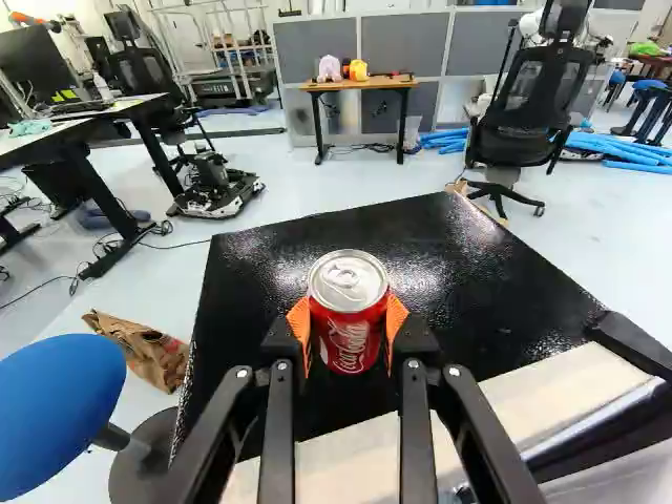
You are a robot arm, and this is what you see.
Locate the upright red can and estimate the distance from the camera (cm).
(348, 341), 17.3 centimeters

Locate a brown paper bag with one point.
(143, 348)

